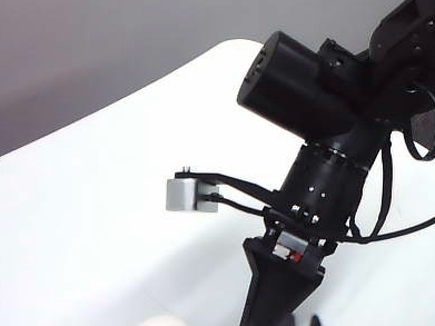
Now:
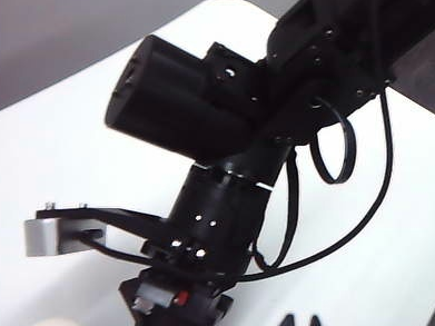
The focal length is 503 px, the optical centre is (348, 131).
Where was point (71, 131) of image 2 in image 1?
[89, 172]
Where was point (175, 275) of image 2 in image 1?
moved
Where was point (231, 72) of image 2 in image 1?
moved
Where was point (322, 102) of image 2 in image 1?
moved
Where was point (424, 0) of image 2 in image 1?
moved
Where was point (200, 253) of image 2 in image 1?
moved
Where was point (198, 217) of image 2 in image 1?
moved
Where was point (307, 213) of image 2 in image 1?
hidden
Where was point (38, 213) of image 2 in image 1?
moved
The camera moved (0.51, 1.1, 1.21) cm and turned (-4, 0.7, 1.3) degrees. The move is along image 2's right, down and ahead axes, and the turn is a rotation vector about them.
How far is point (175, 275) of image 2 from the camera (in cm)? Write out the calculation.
Match in image 1: it moved, so can't triangulate
Estimated depth ≈ 29.9 cm
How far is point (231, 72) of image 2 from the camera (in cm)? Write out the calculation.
Match in image 1: it moved, so can't triangulate
Estimated depth ≈ 30.7 cm
